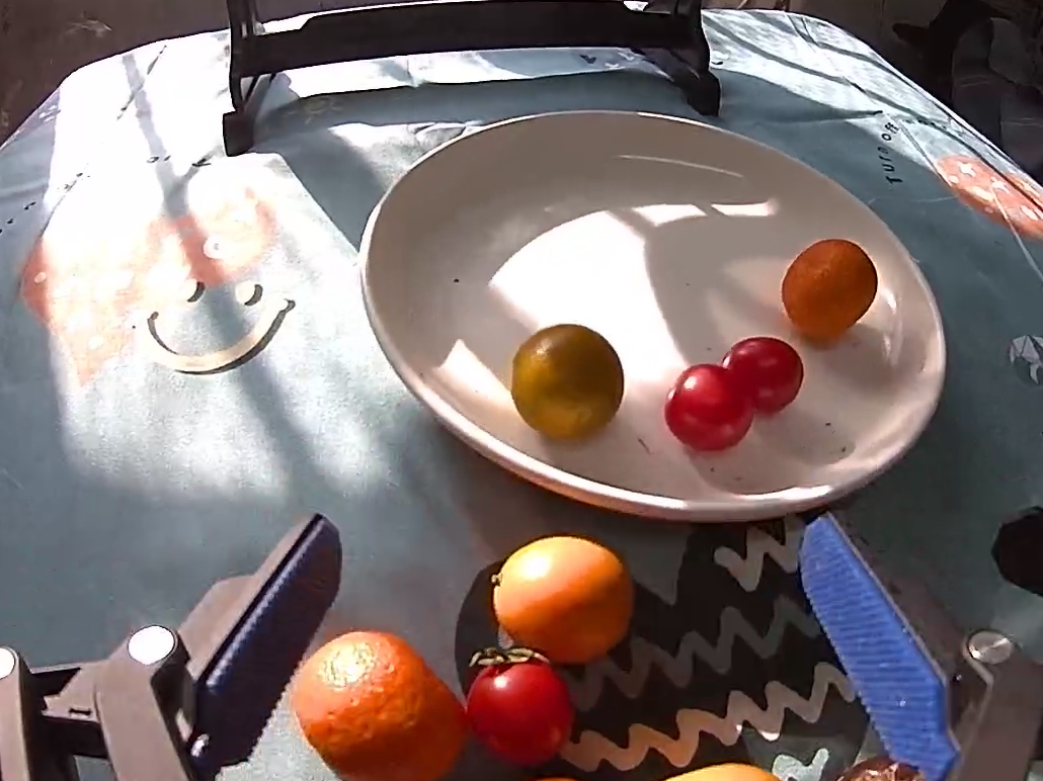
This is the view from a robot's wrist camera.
Ranked by vertical place in the image, with rank 1 nearest the top edge, which of the smooth red tomato at [707, 409] or the orange at [375, 710] has the lower-numbered rank? -> the smooth red tomato
Which direction, right or left as seen by the camera, moves the orange at [375, 710] horizontally farther from the smooth red tomato at [707, 409]? -> left
Swinging the camera to the right, is the smooth red tomato at [707, 409] lost from view later or earlier than the middle of the current shot? -> later
With a depth crop keeping only points farther than some threshold, which of the smooth red tomato at [707, 409] or the orange at [375, 710] could be kept while the other is removed? -> the smooth red tomato
